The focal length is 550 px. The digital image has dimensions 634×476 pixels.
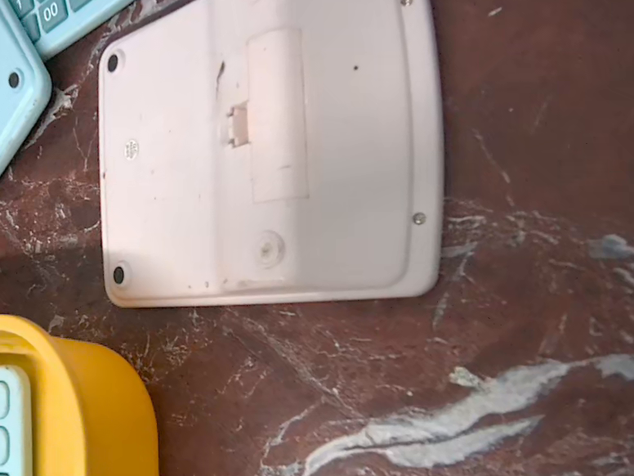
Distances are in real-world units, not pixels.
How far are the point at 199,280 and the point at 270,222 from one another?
0.041m

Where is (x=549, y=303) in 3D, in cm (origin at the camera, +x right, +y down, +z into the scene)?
(6.7, 2.0, 19.8)

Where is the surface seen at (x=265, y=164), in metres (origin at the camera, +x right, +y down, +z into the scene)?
(-0.019, -0.024, 0.197)

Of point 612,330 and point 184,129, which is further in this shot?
point 184,129

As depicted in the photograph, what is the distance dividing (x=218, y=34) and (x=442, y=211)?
0.331ft

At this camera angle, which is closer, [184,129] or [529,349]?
[529,349]

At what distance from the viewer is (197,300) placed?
0.723ft

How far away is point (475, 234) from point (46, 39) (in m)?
0.234

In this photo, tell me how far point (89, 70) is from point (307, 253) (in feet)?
0.578

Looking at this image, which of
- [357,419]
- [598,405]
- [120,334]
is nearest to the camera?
[598,405]

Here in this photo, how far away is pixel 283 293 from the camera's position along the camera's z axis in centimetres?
19.9

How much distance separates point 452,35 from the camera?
22.3cm

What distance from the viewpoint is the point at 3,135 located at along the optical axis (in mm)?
277

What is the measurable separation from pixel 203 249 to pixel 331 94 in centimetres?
7.1

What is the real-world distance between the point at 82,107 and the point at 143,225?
92 mm

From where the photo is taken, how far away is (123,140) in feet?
0.798

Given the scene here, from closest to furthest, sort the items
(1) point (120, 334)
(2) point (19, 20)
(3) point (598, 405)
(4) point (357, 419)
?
(3) point (598, 405)
(4) point (357, 419)
(1) point (120, 334)
(2) point (19, 20)

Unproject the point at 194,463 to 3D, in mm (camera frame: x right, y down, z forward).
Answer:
(-52, 90, 227)

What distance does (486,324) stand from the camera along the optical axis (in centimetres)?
20.3

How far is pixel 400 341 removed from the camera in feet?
0.689

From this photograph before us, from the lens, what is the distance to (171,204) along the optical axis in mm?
227

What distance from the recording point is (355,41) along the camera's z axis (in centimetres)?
20.6

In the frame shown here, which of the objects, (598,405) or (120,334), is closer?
(598,405)
